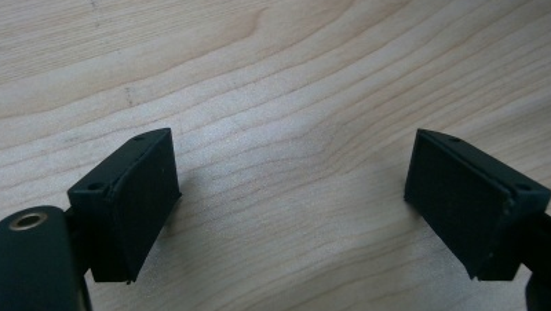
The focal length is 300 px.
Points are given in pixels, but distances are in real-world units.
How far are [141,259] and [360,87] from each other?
99 mm

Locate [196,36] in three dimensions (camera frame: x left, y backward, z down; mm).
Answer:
(34, -129, -52)

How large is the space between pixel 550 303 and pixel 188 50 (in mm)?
136

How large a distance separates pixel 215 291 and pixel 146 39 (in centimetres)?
10.5

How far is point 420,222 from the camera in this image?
10.0 cm

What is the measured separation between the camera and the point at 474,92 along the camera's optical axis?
12.2 centimetres

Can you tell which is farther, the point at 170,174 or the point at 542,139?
the point at 542,139

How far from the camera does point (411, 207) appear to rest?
102mm

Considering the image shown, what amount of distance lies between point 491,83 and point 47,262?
0.16 metres

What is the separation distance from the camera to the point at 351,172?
10.6 cm

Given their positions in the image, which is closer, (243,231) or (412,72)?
(243,231)

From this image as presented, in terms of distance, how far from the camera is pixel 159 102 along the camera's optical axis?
0.12 metres

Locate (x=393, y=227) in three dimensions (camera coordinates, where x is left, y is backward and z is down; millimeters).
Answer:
(-39, -99, 24)

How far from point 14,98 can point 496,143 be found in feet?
0.61

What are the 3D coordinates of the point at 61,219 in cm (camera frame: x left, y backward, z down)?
(4.2, -5.8, 1.3)

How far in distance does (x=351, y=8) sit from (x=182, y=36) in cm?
7.8

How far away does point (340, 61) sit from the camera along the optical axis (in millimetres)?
126

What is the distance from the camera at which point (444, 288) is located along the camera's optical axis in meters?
0.09

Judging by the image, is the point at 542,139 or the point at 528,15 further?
the point at 528,15

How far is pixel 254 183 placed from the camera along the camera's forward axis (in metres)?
0.10

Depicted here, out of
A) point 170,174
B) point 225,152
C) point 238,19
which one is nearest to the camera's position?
point 170,174

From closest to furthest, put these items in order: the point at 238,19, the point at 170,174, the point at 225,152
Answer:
the point at 170,174 < the point at 225,152 < the point at 238,19

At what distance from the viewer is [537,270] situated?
0.205 ft
